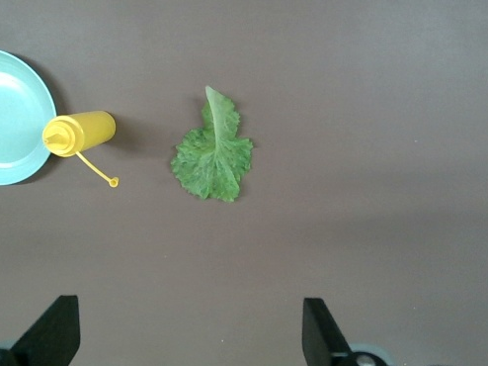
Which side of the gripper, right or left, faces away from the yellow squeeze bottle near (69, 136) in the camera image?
right
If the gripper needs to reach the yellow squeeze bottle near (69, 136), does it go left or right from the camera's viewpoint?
left
